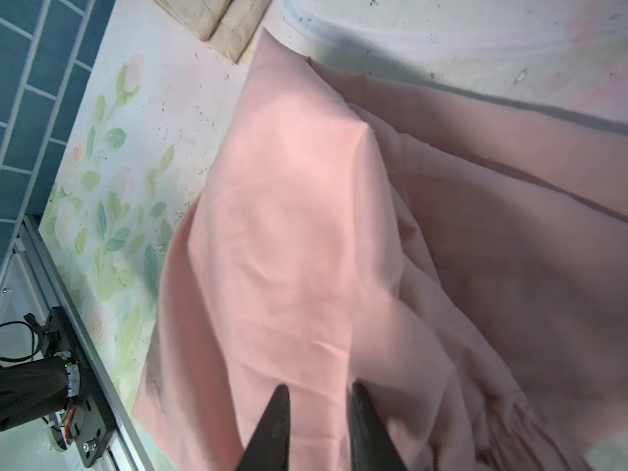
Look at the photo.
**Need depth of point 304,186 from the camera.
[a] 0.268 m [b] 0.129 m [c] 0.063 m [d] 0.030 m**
b

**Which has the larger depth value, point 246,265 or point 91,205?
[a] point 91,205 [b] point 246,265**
a

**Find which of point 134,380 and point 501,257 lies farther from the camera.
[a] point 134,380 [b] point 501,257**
a

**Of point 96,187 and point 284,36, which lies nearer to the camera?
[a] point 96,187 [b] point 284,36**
b

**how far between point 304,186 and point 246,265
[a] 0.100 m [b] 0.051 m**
b

